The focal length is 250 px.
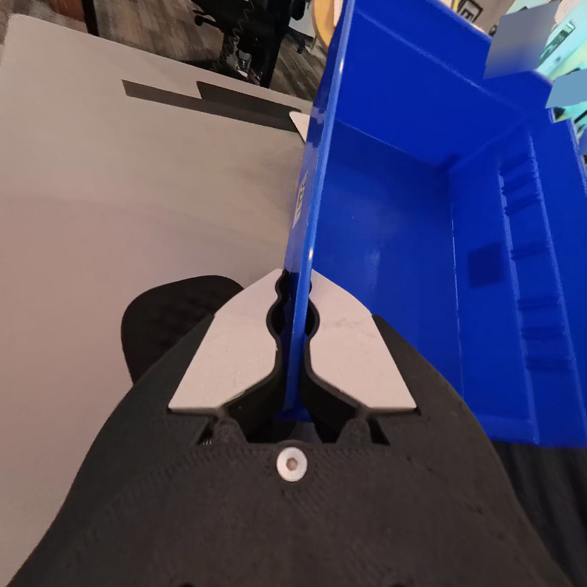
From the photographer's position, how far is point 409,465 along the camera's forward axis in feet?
0.159

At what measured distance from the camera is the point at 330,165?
0.775 ft

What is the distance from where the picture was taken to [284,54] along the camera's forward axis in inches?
123.50

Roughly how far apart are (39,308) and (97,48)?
1.683ft

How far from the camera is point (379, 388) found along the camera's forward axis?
0.067 meters

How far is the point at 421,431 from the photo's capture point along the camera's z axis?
0.190ft

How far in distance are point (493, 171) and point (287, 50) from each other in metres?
4.352

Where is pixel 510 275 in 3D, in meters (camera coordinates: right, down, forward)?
(0.187, -0.016, 0.213)

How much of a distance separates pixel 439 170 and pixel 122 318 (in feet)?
1.205

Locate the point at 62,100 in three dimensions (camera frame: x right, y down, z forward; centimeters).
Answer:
(-31.9, -26.7, 34.0)

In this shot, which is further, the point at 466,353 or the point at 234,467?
the point at 466,353

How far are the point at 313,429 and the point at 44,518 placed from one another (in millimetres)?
195

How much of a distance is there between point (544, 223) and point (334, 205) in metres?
0.170

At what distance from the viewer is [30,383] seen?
7.24 inches

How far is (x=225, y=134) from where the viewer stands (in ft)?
1.463

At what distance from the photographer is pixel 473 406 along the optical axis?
21.2cm

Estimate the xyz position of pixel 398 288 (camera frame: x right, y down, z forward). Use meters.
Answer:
(0.098, -0.005, 0.229)

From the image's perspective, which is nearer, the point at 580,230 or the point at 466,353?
the point at 580,230

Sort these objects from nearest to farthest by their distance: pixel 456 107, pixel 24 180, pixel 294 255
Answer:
1. pixel 294 255
2. pixel 456 107
3. pixel 24 180

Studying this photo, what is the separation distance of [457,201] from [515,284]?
4.64 inches

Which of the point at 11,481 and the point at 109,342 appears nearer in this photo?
the point at 11,481

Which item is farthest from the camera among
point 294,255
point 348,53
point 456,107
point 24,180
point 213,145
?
point 213,145

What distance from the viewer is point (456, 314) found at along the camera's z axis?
243 mm
